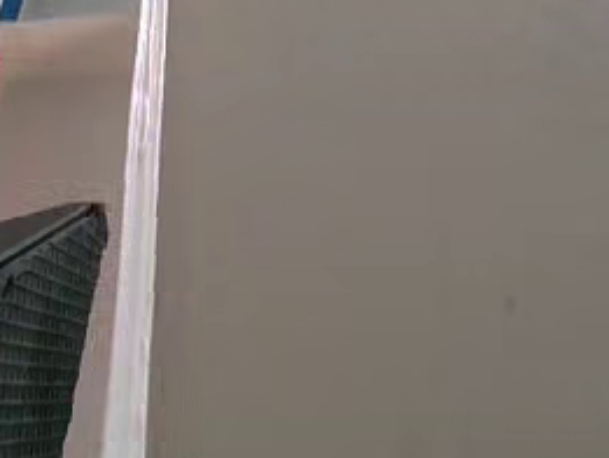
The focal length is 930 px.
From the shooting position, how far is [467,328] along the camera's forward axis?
187mm

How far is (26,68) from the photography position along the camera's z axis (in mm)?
241

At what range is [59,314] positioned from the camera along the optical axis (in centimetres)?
9.2

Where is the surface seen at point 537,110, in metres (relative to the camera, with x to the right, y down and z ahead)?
(0.058, -0.029, 0.227)

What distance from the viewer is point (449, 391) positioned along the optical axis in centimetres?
17.8

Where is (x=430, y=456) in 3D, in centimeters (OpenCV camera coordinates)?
(2.3, 4.2, 17.0)

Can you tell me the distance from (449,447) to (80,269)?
0.09 metres

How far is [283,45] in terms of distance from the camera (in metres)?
0.25

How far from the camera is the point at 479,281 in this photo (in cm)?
19.4

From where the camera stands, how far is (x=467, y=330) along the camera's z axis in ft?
0.61

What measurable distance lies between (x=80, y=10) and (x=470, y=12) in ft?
0.36

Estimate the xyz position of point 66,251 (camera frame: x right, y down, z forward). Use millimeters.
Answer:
(-24, 2, 95)

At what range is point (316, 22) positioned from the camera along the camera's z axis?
253mm

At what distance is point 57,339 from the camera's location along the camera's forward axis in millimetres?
91
